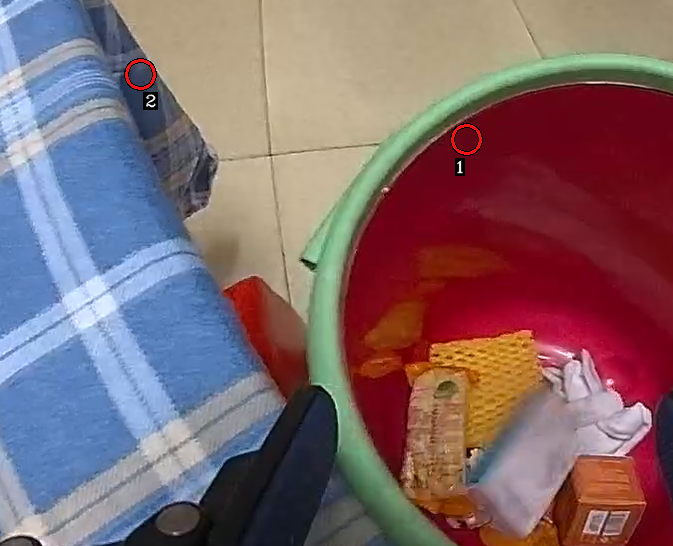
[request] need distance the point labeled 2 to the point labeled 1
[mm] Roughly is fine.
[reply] 259
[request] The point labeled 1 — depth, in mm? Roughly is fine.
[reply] 260
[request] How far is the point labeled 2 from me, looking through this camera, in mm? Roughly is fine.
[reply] 405
